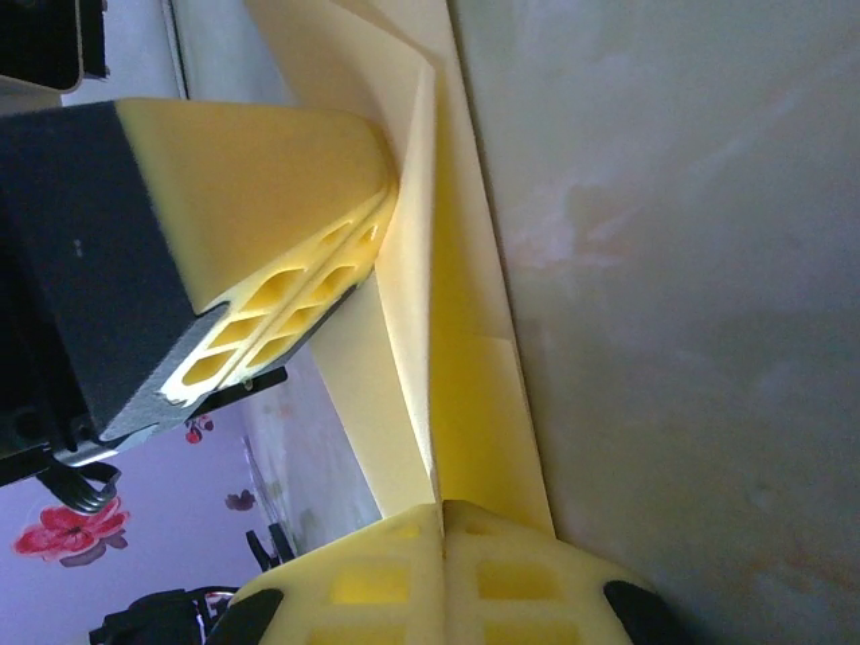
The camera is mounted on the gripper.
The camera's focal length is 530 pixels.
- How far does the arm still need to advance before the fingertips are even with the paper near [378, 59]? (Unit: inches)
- Around 1.2 in to go.
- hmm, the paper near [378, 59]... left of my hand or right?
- Left, as far as I can tell.
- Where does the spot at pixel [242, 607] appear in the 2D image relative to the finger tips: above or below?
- The spot at pixel [242, 607] appears below the finger tips in the 2D image.
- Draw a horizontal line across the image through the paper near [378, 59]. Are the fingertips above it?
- No.
